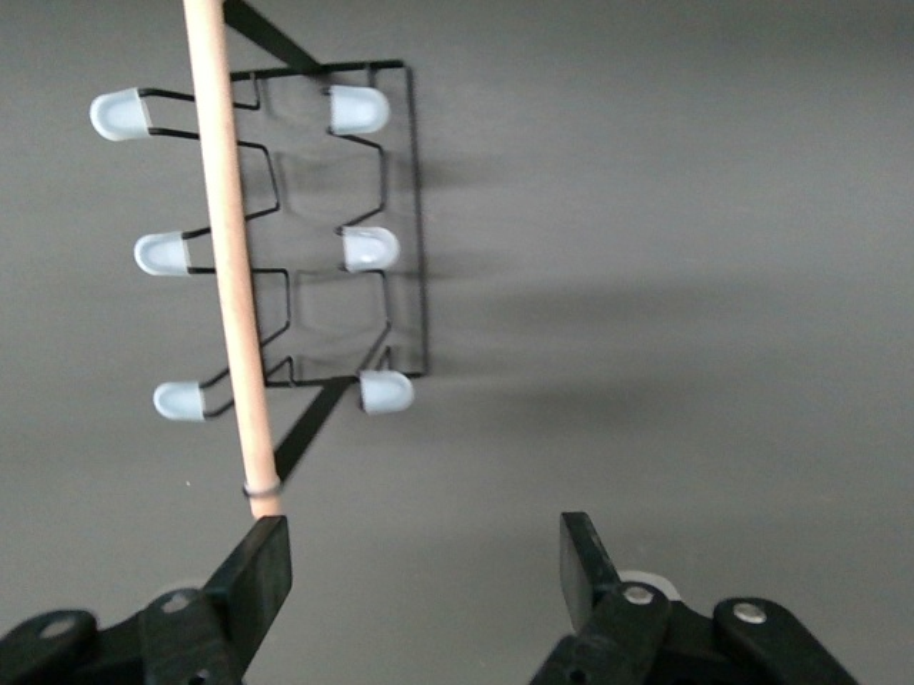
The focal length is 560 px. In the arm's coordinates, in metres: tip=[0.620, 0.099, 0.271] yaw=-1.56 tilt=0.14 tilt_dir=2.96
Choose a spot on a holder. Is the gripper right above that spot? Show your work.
Holder: pixel (373, 250)
Going straight down, the gripper lands at: (457, 348)
Gap right in the image: about -0.033 m
Gap up in the image: about 0.084 m
Image right, in the arm's axes = (cos(yaw), sin(yaw)) = (cos(-1.56), sin(-1.56)) = (0.011, -1.000)
Image up, in the arm's axes = (-sin(yaw), cos(yaw)) = (1.000, 0.011)
Move = gap right * image right + gap up * image up = -0.033 * (0.011, -1.000) + 0.084 * (1.000, 0.011) = (0.084, 0.034) m
Target = tip + move = (0.620, 0.099) + (0.084, 0.034) = (0.704, 0.133) m
Length of the move = sqrt(0.084^2 + 0.034^2) = 0.091 m
Lined up (within 0.02 m)? 0.091 >= 0.02, so no
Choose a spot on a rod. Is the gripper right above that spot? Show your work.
Rod: pixel (237, 270)
Going straight down, the gripper lands at: (457, 348)
Gap right in the image: about -0.086 m
Gap up in the image: about 0.079 m
Image right, in the arm's axes = (cos(yaw), sin(yaw)) = (cos(-1.56), sin(-1.56)) = (0.011, -1.000)
Image up, in the arm's axes = (-sin(yaw), cos(yaw)) = (1.000, 0.011)
Move = gap right * image right + gap up * image up = -0.086 * (0.011, -1.000) + 0.079 * (1.000, 0.011) = (0.078, 0.087) m
Target = tip + move = (0.620, 0.099) + (0.078, 0.087) = (0.698, 0.186) m
Length of the move = sqrt(0.078^2 + 0.087^2) = 0.117 m
Lined up (within 0.02 m)? 0.117 >= 0.02, so no
